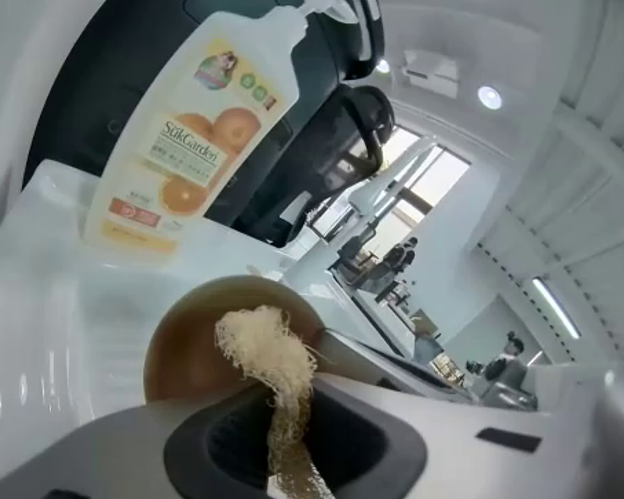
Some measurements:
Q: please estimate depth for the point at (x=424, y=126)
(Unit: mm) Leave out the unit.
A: 4392
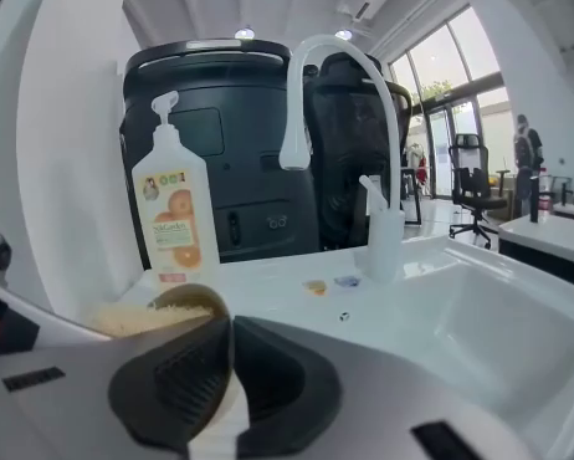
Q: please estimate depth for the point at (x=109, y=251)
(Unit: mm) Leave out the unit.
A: 235
